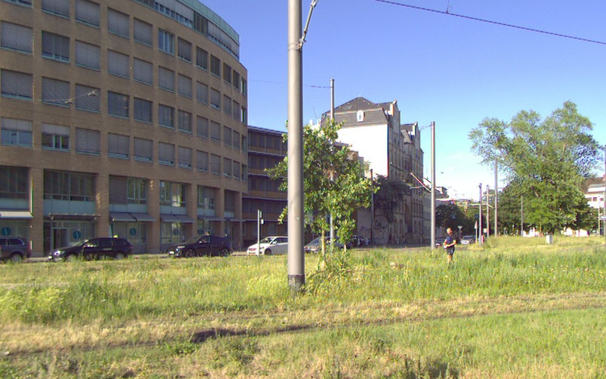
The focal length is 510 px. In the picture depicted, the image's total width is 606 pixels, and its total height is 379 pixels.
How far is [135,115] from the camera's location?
156 feet

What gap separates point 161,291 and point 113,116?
38688 millimetres

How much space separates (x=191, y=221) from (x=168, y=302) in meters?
44.7

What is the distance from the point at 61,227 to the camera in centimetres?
4304

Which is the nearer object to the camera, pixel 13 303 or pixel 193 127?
pixel 13 303

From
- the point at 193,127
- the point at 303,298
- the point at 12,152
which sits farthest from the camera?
the point at 193,127

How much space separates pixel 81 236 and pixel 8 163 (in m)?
7.84

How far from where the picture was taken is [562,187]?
79113 millimetres

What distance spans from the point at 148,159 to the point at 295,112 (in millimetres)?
40028

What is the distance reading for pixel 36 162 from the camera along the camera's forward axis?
4034 cm

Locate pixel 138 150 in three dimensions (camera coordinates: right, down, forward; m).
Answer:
(-15.26, -3.42, 47.72)

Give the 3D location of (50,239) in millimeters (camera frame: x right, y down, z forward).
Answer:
(-20573, 3921, 41358)

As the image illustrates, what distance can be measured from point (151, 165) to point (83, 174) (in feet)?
22.0

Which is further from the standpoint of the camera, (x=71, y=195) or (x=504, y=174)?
(x=504, y=174)

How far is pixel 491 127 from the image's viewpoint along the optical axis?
79.1 metres

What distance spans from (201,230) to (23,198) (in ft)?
63.7

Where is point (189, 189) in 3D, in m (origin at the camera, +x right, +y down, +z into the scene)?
(-11.85, 0.05, 53.23)

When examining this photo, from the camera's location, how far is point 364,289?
11.1m

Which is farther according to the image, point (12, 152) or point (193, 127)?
point (193, 127)

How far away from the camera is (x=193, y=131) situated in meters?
54.3

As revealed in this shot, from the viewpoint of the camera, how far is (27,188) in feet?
131

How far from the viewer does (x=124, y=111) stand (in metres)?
46.9

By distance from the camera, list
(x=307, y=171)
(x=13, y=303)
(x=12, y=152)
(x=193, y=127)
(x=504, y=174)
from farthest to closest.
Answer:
(x=504, y=174)
(x=193, y=127)
(x=12, y=152)
(x=307, y=171)
(x=13, y=303)
